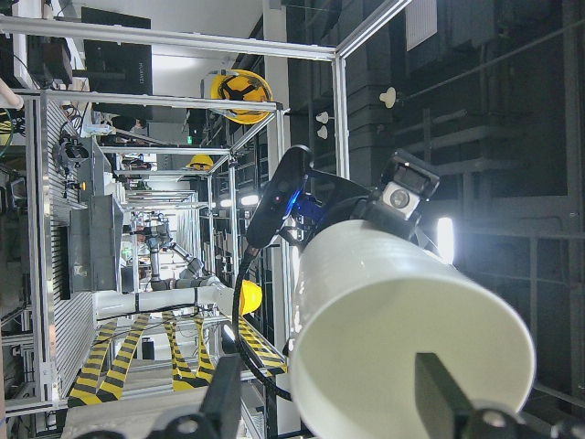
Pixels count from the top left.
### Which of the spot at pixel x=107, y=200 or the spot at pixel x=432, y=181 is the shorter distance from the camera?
the spot at pixel x=432, y=181

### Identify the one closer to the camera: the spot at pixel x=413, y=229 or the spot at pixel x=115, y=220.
the spot at pixel x=413, y=229

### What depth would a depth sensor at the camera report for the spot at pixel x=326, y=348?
7.4 inches

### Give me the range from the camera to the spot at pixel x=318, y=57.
49.3 inches

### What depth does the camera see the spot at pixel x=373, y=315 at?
7.9 inches

